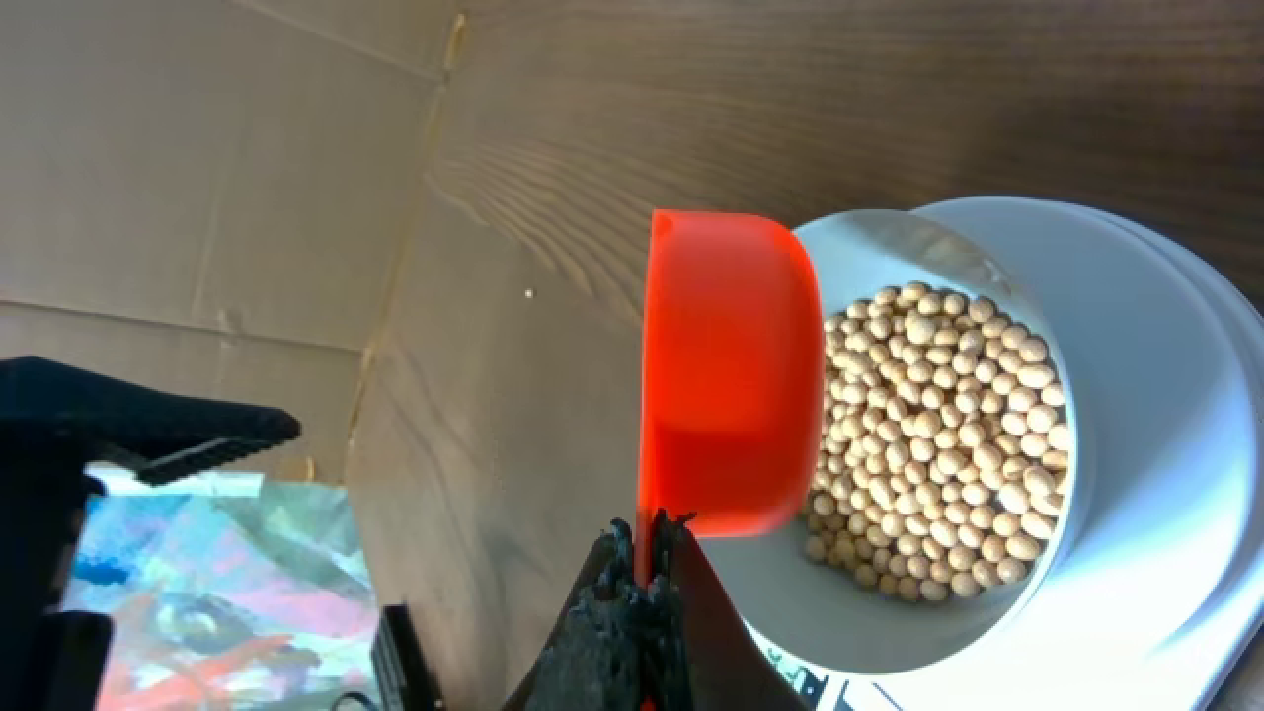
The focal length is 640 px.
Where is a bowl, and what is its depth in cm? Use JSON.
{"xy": [854, 631], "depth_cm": 17.7}
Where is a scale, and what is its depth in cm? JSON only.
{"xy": [1130, 634], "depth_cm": 14.9}
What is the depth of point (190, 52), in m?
0.686
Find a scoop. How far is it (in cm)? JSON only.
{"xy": [735, 348], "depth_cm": 11.5}
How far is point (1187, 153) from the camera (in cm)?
18.3
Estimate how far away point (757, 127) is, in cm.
33.2
